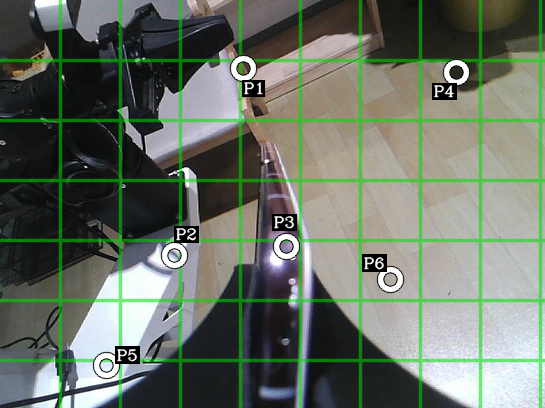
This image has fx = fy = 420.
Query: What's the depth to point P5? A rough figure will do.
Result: 485 millimetres
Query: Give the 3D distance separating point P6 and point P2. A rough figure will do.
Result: 799 millimetres
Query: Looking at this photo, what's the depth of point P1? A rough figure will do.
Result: 1487 millimetres
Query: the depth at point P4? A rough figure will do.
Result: 1492 millimetres
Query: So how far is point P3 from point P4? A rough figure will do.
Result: 1587 millimetres
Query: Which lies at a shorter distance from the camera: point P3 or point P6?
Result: Point P3
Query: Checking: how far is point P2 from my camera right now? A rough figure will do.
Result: 549 millimetres
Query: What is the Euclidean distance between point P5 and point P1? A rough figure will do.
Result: 1188 millimetres
